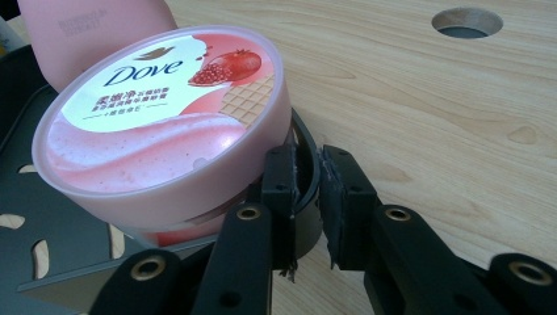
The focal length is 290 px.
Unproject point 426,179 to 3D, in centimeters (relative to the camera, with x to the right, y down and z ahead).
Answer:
(7.7, 1.1, 14.7)

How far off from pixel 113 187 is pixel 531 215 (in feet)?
0.548

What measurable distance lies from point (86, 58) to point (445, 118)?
0.195 meters

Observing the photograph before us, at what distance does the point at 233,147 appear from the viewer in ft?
0.270

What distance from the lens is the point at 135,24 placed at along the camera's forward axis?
0.134 metres

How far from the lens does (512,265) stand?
0.056m

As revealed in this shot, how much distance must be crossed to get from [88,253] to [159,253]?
0.120 m

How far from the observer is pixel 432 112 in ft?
0.570

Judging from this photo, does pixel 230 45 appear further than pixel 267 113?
Yes

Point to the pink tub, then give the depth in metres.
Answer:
[164,125], 0.094 metres

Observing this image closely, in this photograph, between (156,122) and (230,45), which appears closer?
(156,122)

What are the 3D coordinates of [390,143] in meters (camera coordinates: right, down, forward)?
(0.065, -0.008, 0.164)

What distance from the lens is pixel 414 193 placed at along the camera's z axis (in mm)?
143

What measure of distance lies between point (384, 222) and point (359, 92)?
14.4cm

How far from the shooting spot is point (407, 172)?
15.1cm

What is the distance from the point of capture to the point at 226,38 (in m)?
0.118

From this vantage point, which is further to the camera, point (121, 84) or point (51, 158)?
point (121, 84)

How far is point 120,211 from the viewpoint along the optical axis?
0.073m
